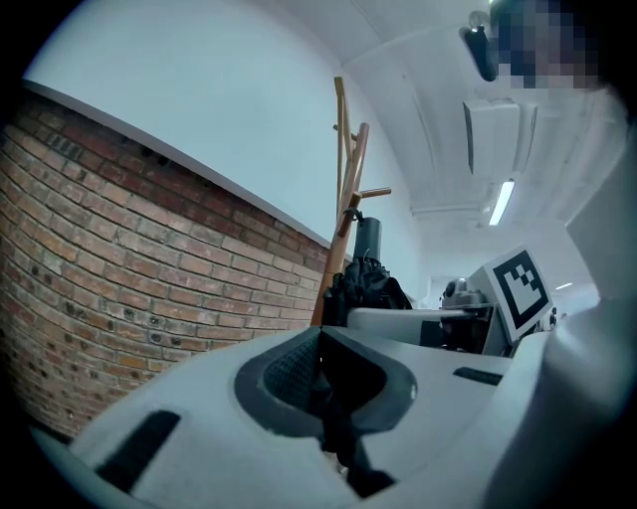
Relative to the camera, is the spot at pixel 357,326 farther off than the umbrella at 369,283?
Nope

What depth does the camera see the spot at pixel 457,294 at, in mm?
126

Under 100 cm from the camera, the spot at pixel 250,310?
Yep

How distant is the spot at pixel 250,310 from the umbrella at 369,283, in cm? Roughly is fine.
60

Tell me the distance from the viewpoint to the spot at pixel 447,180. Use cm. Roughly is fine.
181

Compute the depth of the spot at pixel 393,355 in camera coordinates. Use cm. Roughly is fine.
6

